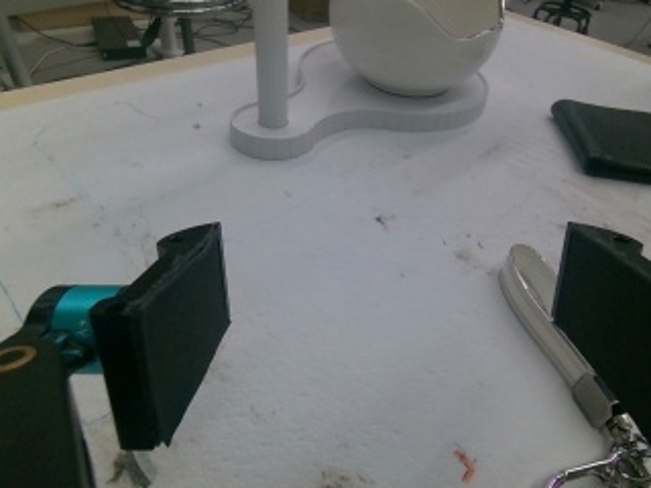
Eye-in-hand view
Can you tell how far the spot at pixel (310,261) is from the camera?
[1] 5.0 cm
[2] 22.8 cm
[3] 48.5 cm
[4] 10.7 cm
2
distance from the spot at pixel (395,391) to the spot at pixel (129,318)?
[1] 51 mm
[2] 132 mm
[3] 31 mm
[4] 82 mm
2
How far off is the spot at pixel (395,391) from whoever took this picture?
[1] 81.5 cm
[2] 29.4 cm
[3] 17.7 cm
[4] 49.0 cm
3
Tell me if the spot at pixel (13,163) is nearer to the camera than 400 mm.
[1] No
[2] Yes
2
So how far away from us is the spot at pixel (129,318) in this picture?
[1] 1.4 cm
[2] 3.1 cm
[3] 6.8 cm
3
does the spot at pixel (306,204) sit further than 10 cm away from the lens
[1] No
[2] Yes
2
